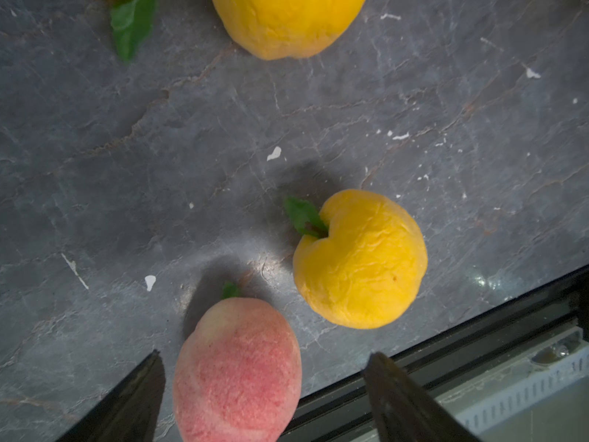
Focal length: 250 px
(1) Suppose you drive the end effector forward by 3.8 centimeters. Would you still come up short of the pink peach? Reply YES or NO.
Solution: NO
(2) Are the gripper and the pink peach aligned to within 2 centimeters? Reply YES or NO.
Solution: NO
